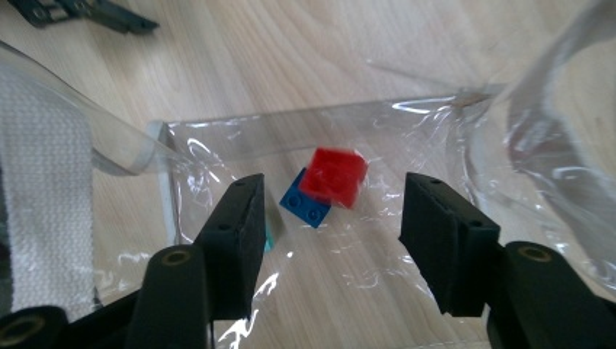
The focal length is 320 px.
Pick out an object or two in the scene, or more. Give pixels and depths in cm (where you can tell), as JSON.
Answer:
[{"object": "blurred red brick", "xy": [334, 175], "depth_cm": 20.9}, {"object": "blue brick", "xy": [305, 204], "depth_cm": 21.9}, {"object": "teal brick", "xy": [269, 236]}]

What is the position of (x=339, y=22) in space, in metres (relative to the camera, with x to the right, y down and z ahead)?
(0.025, -0.117, 0.243)

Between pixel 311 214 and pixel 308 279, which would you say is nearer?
pixel 311 214

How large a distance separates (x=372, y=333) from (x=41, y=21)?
31.5 cm

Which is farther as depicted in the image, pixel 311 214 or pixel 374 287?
pixel 374 287

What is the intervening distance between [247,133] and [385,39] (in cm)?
12.9

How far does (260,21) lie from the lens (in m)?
0.24

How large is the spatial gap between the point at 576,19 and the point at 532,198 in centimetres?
14.4

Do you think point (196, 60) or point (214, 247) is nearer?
point (214, 247)

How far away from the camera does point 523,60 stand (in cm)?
24.6

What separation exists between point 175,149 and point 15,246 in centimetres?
13.6

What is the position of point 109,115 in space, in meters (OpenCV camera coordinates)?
(-0.153, -0.045, 0.242)

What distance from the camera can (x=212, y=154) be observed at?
243 millimetres

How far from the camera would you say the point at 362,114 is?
0.24 meters

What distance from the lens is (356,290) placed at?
24.6 cm

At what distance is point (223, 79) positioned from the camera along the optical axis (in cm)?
24.3

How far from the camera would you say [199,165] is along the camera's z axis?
0.797ft

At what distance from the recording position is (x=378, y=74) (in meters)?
0.24
